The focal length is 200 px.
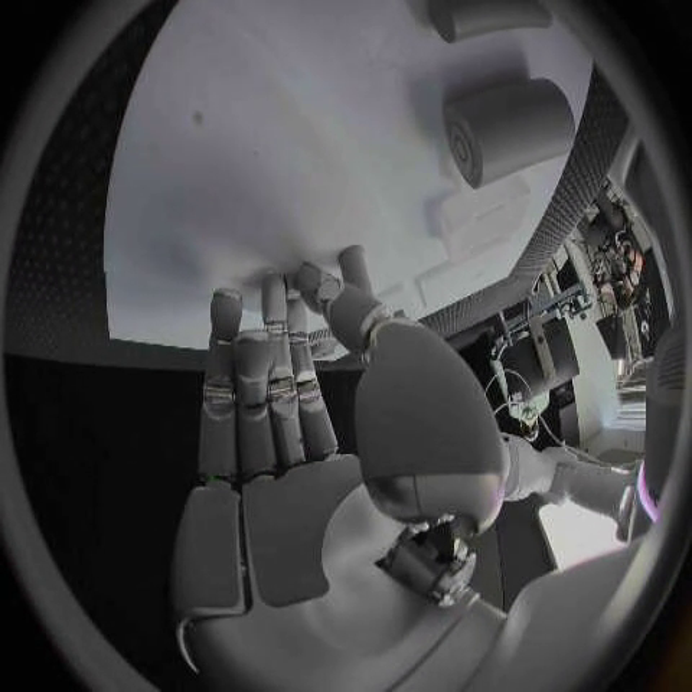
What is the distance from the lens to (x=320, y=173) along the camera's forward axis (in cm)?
7.0

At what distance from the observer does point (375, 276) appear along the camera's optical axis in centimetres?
16.2

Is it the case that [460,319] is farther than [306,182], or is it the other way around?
[460,319]

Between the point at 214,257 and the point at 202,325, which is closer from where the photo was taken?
the point at 214,257

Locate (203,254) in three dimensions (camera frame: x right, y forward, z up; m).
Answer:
(-0.072, 0.083, 0.038)

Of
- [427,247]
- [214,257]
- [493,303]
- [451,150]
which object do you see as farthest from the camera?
[493,303]

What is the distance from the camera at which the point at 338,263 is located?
12.2cm

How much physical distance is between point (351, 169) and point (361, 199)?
0.017m

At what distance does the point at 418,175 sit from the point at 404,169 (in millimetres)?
11

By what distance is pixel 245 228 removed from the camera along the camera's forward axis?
8.0 cm

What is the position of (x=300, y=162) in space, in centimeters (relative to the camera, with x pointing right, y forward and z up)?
(-1.6, 6.3, 5.8)

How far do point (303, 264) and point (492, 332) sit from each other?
1525mm

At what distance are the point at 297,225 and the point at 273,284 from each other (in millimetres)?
34

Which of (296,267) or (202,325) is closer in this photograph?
(296,267)

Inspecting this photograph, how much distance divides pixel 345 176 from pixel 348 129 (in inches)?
0.74

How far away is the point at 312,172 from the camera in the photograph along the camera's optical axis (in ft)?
0.223

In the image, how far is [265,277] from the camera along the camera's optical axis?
11.3 centimetres

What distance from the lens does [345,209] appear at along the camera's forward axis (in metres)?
0.091

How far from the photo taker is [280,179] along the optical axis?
6.6 cm

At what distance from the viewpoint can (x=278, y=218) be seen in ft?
0.271

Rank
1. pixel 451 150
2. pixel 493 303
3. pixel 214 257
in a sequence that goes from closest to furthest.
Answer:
pixel 451 150
pixel 214 257
pixel 493 303

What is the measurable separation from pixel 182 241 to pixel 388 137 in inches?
4.03

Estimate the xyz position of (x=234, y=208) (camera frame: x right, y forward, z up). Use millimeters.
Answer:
(-46, 69, 48)
